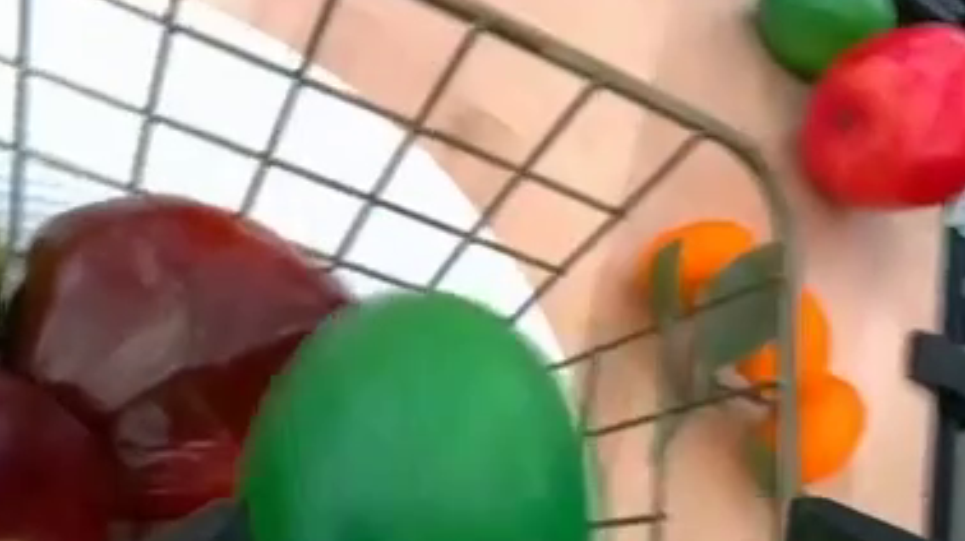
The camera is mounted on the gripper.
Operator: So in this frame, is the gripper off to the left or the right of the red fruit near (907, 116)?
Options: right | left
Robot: left
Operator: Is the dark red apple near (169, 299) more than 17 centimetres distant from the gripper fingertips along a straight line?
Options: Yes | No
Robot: No
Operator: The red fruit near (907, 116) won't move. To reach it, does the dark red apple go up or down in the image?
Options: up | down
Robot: up
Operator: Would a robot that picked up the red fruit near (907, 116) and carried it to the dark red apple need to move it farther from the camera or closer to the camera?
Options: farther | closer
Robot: closer
